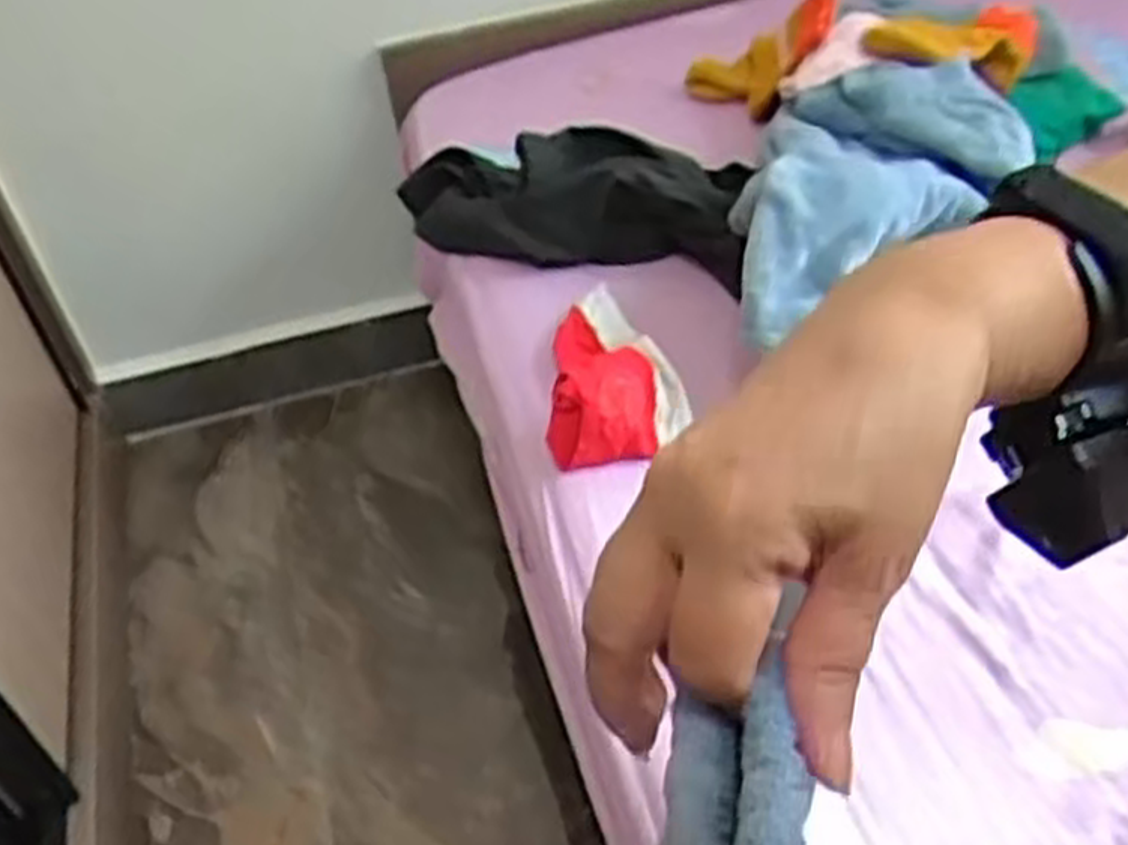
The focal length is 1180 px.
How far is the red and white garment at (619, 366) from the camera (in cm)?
90.8
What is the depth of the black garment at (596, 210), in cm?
105.3
